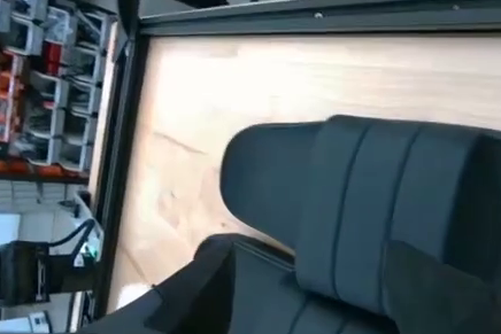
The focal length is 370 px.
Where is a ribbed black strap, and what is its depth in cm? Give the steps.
Pixel: (387, 165)
Edges: (350, 304), (401, 121)
Apparent size = sqrt((401 - 350)^2 + (304 - 121)^2) = 190 px
Real size ≈ 8.6 cm
Distance from the camera = focal length * real size / apparent size = 370 * 8.6 / 190 = 16.7 cm
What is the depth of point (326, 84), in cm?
26.1
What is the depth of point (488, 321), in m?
0.061
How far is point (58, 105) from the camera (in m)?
1.838
